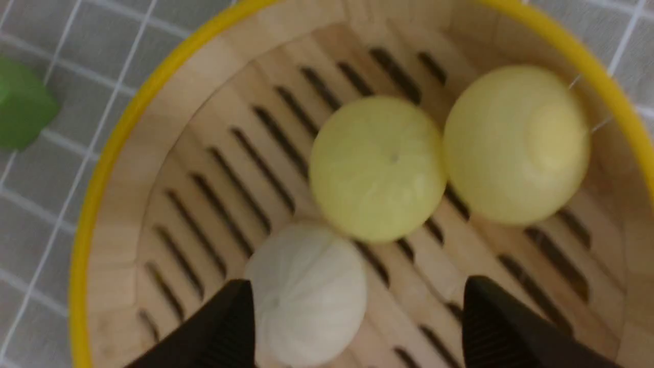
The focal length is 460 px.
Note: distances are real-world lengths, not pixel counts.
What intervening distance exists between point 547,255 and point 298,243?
10.3cm

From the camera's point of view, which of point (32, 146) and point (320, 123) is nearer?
point (320, 123)

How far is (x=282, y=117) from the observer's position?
0.737 feet

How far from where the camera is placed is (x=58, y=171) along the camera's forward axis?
0.284 m

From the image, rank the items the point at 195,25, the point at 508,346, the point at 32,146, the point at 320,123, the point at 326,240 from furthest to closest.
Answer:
the point at 32,146, the point at 195,25, the point at 320,123, the point at 326,240, the point at 508,346

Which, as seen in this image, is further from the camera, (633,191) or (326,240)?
(326,240)

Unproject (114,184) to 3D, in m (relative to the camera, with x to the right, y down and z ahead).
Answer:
(-0.097, -0.003, 0.203)

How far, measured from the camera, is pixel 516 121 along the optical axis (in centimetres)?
16.1

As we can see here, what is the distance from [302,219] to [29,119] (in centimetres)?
18.7

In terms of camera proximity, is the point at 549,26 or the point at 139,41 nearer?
the point at 549,26

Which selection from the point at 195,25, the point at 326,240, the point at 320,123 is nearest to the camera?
the point at 326,240

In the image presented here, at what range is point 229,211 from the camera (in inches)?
8.84

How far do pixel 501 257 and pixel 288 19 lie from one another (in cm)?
13.8

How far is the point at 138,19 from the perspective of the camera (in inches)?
11.05

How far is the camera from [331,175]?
17.7 centimetres

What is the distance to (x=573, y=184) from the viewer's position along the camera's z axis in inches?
6.46

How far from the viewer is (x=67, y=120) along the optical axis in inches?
11.25

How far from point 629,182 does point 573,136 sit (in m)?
0.029

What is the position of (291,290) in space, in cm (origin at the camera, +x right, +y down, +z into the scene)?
(-1.8, 3.8, 18.2)

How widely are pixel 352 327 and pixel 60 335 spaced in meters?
0.187

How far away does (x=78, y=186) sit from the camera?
0.279 metres

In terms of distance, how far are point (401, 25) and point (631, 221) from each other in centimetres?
12.6

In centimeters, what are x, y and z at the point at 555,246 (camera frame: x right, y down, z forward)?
(9.0, 2.2, 19.1)
